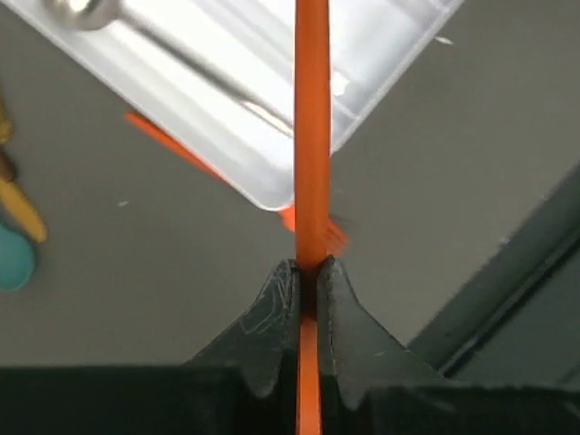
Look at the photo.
Measured from the camera, the orange utensil at (310,78) is 12.1 cm away.
The depth of the point at (532,90) is 33.7 cm.
The depth of the teal spoon at (8,259) is 41.6 cm.
Measured in 3D, the distance from the point at (379,179) to the teal spoon at (8,259) is 28.5 cm.
Measured from the camera, the point at (410,172) is 36.2 cm away.
The point at (379,179) sits 36.6 cm from the camera.
